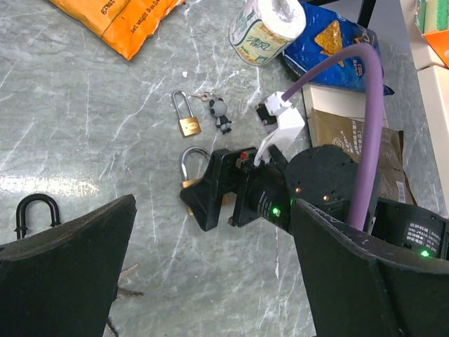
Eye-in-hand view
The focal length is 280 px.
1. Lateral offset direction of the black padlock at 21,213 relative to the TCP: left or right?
left
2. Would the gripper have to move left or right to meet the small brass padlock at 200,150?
left
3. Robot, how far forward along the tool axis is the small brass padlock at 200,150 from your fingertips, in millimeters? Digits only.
218
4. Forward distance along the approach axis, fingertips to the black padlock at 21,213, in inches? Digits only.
2.6
